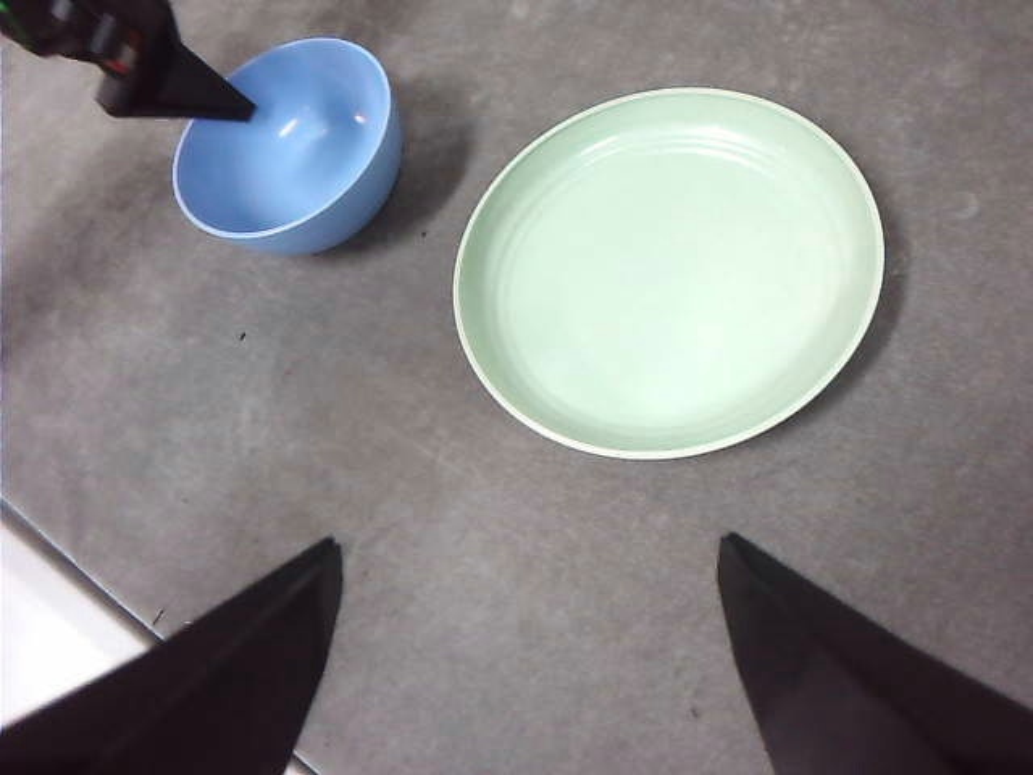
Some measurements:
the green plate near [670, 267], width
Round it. 20 centimetres.
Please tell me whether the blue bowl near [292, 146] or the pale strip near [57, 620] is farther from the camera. The blue bowl.
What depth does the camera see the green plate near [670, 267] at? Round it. 37 centimetres.
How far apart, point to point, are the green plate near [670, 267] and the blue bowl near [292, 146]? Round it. 25 centimetres.
